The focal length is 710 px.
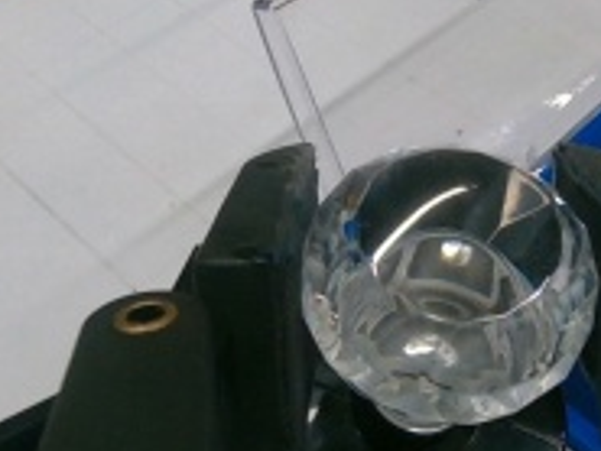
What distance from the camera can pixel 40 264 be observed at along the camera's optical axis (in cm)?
22.3

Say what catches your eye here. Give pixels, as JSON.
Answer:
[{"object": "stamp", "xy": [449, 287]}]

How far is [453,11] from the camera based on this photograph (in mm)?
224

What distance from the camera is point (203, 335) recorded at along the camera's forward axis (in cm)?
7.6

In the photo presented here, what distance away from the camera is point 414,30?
219 millimetres

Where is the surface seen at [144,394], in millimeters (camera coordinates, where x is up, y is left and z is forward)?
(-16, 14, 68)

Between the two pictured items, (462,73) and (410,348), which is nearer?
(410,348)

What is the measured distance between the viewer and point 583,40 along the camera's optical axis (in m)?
0.256

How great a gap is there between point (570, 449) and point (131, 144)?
0.169m

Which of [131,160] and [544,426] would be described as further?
[131,160]

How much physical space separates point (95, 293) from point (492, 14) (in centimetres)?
15.7

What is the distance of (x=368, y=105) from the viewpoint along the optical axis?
24.4cm

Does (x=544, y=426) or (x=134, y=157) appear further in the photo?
(x=134, y=157)

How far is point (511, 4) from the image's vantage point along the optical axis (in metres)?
0.239

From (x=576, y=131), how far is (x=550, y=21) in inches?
2.72

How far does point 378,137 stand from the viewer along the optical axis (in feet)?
0.780

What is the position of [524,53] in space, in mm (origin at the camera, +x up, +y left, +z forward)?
(64, -84, 256)

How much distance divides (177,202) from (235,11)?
0.306 ft
